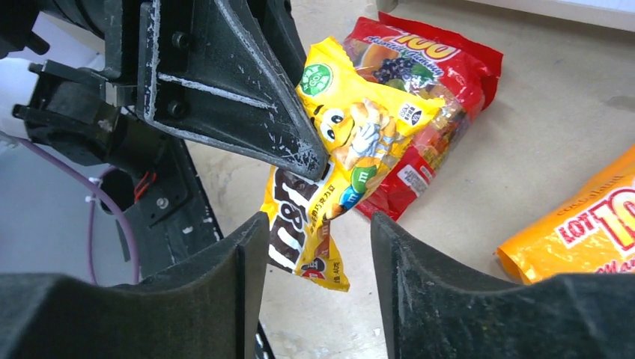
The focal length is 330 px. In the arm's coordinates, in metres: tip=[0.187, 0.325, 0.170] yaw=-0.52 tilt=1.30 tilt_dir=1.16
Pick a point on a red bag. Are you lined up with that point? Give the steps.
Red bag: at (413, 56)
Where the gripper would land, going straight down: (320, 218)
Gap right in the image ≈ 0.047 m
Gap up in the image ≈ 0.144 m
Image right, in the arm's axes = (cos(yaw), sin(yaw)) = (cos(-0.52), sin(-0.52)) = (0.868, -0.497)
Image up, in the arm's axes = (-sin(yaw), cos(yaw)) = (0.497, 0.868)
Move = gap right × image right + gap up × image up = 0.047 × (0.868, -0.497) + 0.144 × (0.497, 0.868) = (0.112, 0.102) m
New position = tip + move = (0.187, 0.325) + (0.112, 0.102) = (0.299, 0.427) m
Distance to move = √(0.112² + 0.102²) = 0.151 m
Lined up (within 0.02 m)? 0.151 ≥ 0.02, so no
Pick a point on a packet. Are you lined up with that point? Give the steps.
Packet: at (367, 116)
Where the gripper would land, going straight down: (320, 218)
Gap right in the image ≈ 0.029 m
Gap up in the image ≈ 0.033 m
Image right, in the arm's axes = (cos(yaw), sin(yaw)) = (cos(-0.52), sin(-0.52)) = (0.868, -0.497)
Image up, in the arm's axes = (-sin(yaw), cos(yaw)) = (0.497, 0.868)
Move = gap right × image right + gap up × image up = 0.029 × (0.868, -0.497) + 0.033 × (0.497, 0.868) = (0.042, 0.014) m
New position = tip + move = (0.187, 0.325) + (0.042, 0.014) = (0.229, 0.339) m
Distance to move = √(0.042² + 0.014²) = 0.044 m
Lined up (within 0.02 m)? 0.044 ≥ 0.02, so no
